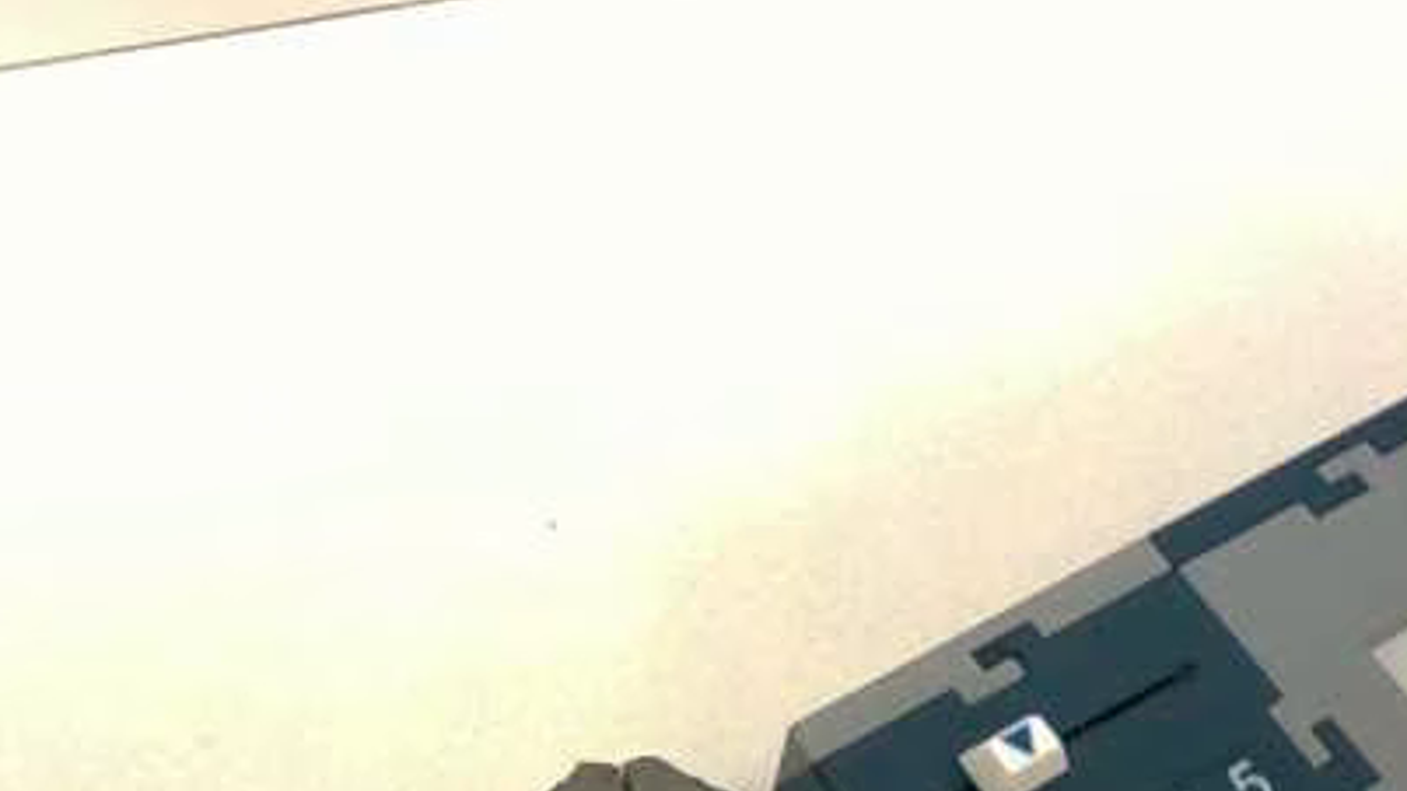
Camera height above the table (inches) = 16.0
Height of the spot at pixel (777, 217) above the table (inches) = 0.0
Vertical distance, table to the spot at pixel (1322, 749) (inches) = 3.4
